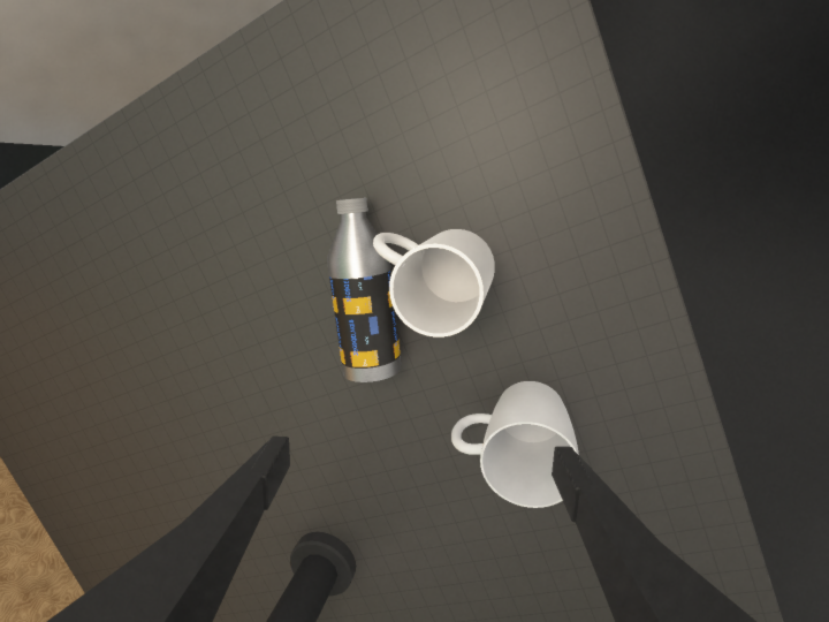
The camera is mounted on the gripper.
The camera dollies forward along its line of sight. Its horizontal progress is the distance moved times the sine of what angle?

22 degrees

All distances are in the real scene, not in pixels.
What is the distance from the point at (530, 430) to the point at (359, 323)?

8.7 in

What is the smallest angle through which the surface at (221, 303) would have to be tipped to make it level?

0 degrees

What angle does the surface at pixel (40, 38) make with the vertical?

0 degrees

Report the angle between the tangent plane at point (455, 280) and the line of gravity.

90 degrees

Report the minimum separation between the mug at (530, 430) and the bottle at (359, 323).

3.1 in

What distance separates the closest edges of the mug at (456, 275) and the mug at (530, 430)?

3.7 in

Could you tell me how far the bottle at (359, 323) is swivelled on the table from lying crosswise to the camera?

85 degrees

